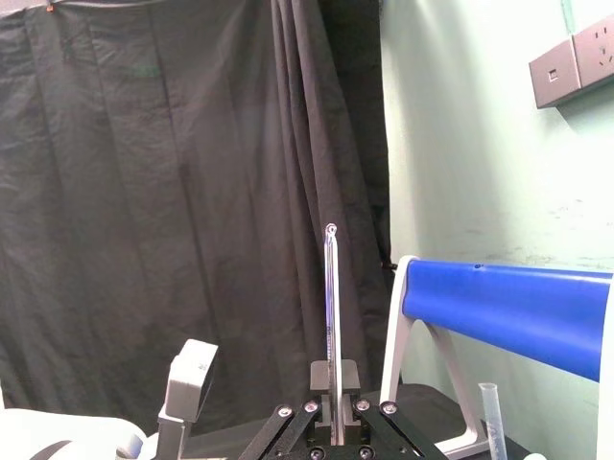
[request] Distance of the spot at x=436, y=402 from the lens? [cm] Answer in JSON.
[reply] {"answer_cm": 65.3}
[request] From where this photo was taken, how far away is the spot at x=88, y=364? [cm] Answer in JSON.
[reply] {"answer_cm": 113.8}
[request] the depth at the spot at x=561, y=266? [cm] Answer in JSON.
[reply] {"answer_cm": 71.2}
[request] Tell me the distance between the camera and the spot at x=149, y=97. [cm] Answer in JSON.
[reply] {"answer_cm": 114.9}
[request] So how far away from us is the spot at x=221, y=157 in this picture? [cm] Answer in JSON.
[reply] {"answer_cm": 115.2}
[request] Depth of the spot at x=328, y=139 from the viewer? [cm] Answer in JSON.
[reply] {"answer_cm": 87.9}
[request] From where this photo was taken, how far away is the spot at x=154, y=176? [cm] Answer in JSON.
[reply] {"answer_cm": 114.6}
